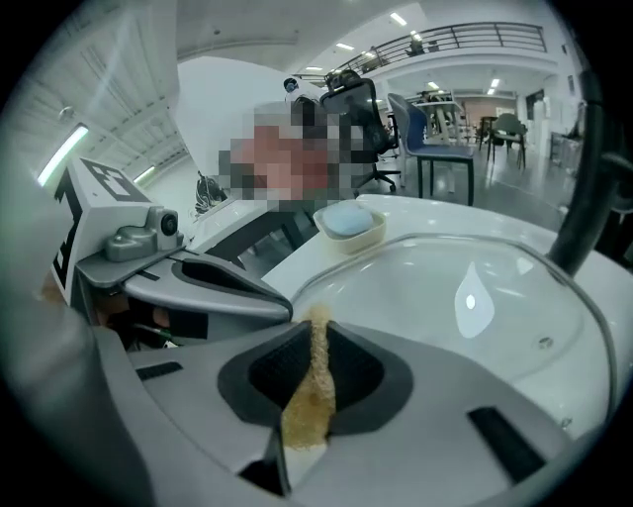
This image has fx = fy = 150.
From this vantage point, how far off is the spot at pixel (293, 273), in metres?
The camera is 0.178 m from the spot at pixel (293, 273).
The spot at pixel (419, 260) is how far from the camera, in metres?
Approximately 0.133 m.
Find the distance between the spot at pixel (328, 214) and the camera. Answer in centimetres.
Close to 21.6 cm.
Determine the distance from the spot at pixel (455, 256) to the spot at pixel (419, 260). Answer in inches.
roughly 1.5 in
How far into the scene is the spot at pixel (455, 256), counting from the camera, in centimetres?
11.7 cm from the camera.
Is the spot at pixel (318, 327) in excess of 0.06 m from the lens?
Yes
